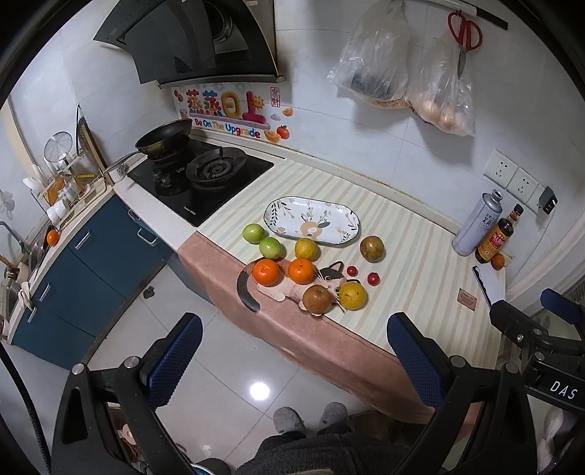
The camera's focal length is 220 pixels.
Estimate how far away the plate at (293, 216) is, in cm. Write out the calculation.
Physical size ≈ 28.4 cm
Edge pixels: (265, 211), (359, 228)
Size in the image = √((359 − 265)² + (228 − 211)²) = 96 px
Distance from the camera = focal length × physical size / size in the image = 220 × 28.4 / 96 = 65.1 cm
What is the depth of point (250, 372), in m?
1.09
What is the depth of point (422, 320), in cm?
48.1
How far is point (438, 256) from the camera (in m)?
0.59
